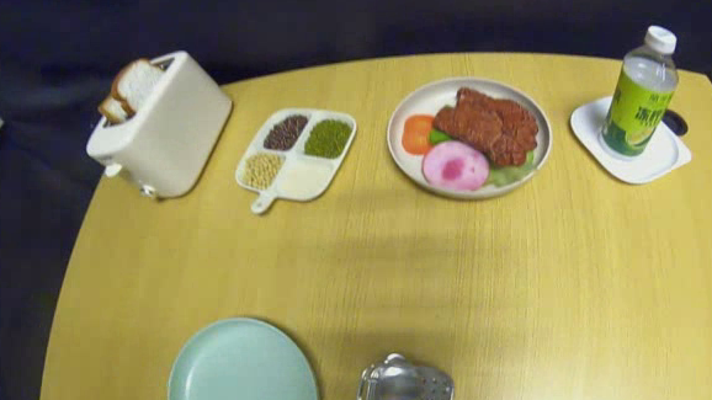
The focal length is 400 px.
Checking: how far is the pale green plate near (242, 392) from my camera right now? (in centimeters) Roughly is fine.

39 centimeters

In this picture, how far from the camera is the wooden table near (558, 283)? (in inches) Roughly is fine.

14 inches

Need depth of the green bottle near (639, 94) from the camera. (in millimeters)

305 millimeters

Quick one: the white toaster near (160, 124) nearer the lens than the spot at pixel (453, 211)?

no

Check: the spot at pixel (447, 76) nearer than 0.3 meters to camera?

no

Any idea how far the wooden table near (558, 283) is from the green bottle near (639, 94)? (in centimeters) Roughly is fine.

24 centimeters

